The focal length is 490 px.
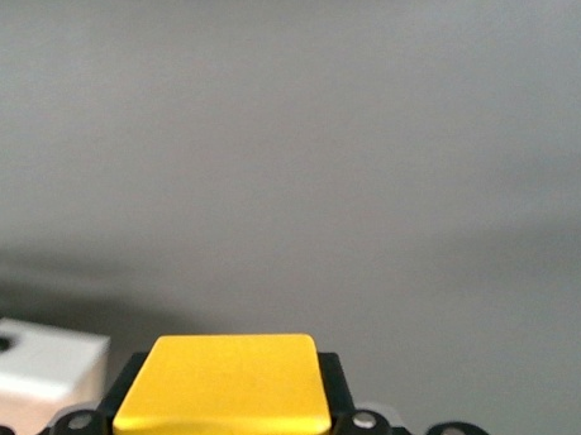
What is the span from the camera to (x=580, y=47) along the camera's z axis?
477mm

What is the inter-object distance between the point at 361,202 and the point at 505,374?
0.26m

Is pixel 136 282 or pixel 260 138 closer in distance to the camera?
pixel 260 138

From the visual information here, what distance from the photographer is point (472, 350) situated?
55.7 centimetres

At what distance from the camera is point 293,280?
52.5cm

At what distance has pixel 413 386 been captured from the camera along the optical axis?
565mm

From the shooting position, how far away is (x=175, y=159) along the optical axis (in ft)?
1.60

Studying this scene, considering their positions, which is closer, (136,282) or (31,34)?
(31,34)

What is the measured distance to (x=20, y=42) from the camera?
1.478ft

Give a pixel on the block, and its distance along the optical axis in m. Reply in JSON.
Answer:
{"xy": [222, 417], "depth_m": 0.106}

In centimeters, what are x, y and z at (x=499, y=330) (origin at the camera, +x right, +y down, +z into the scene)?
(22.7, 12.4, 55.2)

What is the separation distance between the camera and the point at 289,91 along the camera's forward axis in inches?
18.70

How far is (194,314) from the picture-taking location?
0.53 m

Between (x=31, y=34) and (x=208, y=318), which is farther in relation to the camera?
(x=208, y=318)

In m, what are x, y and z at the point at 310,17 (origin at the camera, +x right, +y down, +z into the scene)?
(0.018, -0.188, 0.458)

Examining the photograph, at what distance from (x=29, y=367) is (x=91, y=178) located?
0.20m

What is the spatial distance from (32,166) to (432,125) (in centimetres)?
40.4

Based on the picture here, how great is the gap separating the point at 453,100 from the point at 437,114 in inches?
0.78
